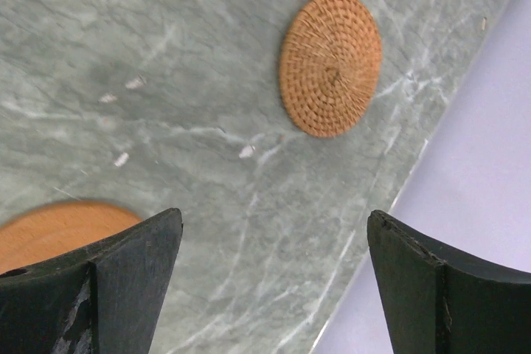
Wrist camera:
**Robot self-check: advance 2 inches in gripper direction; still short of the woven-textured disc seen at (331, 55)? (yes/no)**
yes

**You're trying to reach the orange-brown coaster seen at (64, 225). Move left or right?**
left

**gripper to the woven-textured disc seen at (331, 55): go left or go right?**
right

